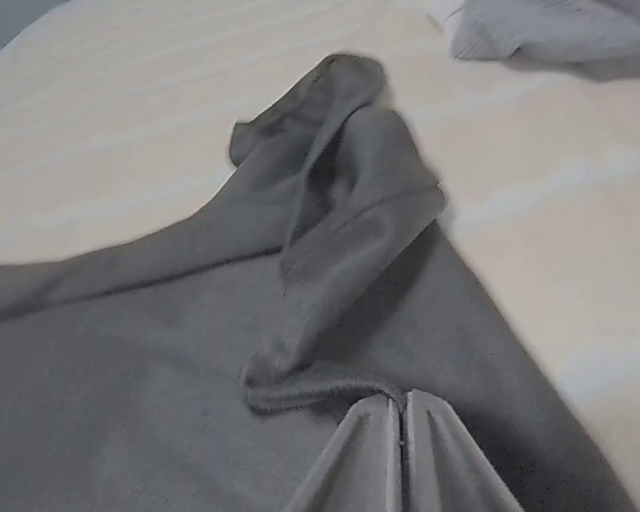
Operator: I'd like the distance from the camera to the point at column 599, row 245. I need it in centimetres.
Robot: 13.6 centimetres
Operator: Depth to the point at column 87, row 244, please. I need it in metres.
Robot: 0.226 metres
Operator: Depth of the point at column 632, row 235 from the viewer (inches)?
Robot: 5.2 inches
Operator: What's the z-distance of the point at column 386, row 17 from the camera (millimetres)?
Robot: 305 millimetres
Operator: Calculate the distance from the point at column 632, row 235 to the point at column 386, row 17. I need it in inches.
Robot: 10.2 inches
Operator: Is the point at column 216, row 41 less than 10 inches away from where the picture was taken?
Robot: no
